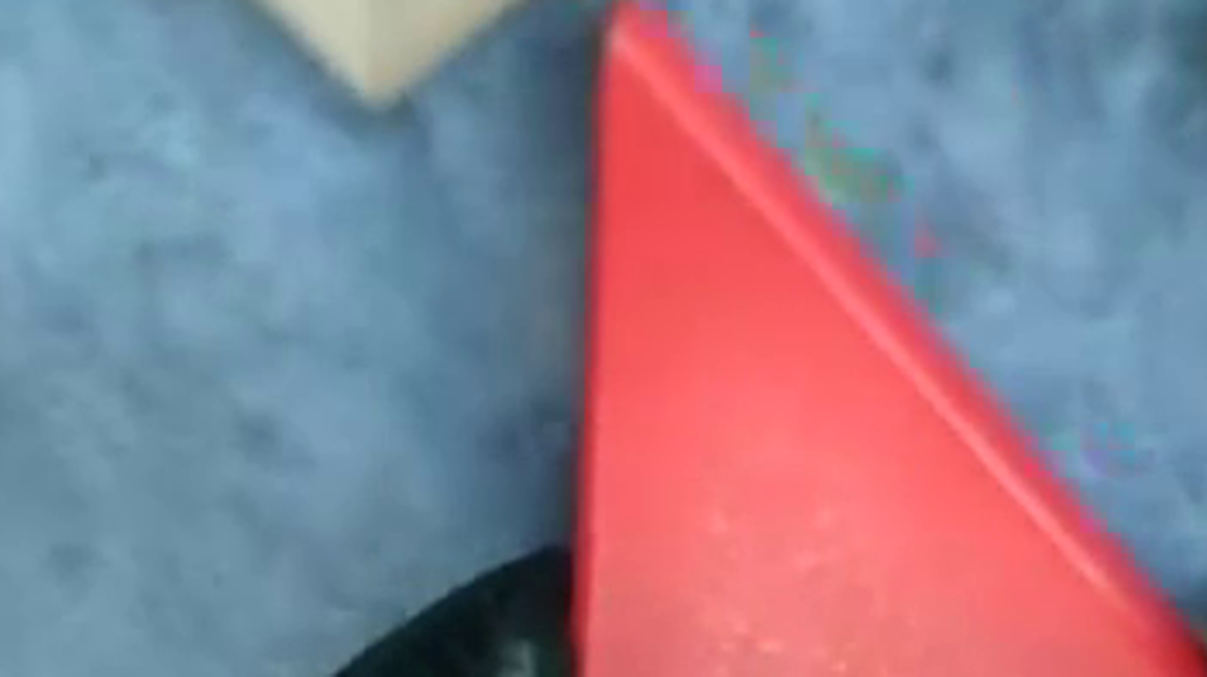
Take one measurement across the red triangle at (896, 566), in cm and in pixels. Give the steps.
Physical size ≈ 3.9 cm
Opposite edges: (578, 550), (1148, 579)
Size in pixels = √((1148 − 578)² + (579 − 550)²) = 571 px
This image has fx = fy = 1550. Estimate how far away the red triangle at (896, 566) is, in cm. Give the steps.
Depth = focal length × physical size / size in pixels = 1550 × 3.9 / 571 = 10.6 cm
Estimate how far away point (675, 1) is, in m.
0.094
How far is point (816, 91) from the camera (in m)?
0.096
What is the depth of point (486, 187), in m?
0.102
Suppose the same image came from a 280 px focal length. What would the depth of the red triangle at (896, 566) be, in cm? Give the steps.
Depth = focal length × physical size / size in pixels = 280 × 3.9 / 571 = 1.9 cm
